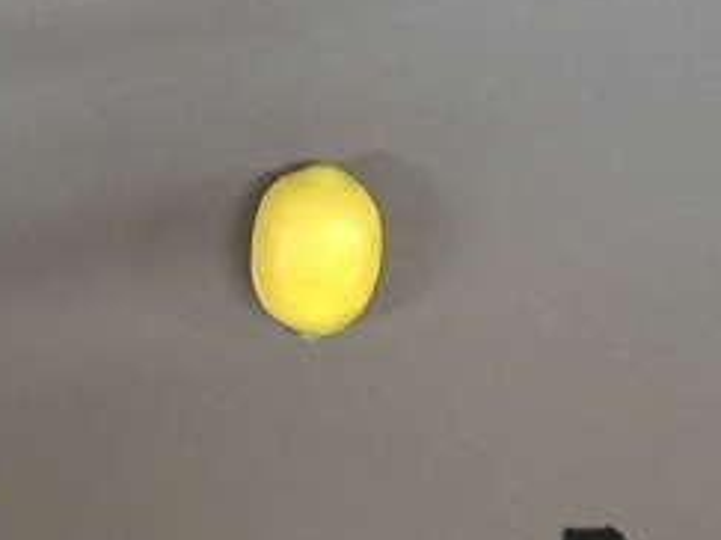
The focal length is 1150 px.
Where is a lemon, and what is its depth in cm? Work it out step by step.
Position in the image: (318, 226)
Edges: (317, 164), (317, 336)
Size in the image = 336 − 164 = 172 px
Physical size ≈ 8.3 cm
Depth = focal length × physical size / size in the image = 1150 × 8.3 / 172 = 55.5 cm
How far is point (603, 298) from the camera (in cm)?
59.8
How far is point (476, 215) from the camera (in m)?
0.589
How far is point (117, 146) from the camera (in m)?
0.585
